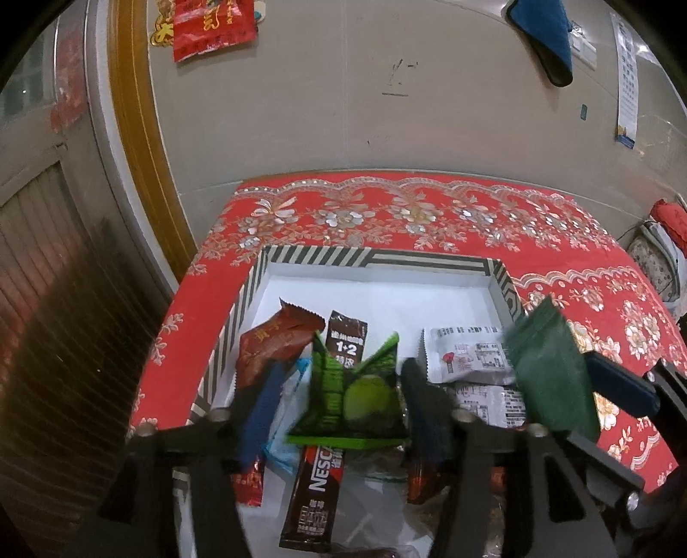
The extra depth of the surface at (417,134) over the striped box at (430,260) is 21 centimeters.
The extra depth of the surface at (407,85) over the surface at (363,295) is 13 centimeters.
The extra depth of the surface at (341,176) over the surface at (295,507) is 34 centimeters.
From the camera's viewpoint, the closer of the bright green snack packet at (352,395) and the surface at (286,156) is the bright green snack packet at (352,395).
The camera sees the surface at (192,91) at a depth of 32 centimeters.
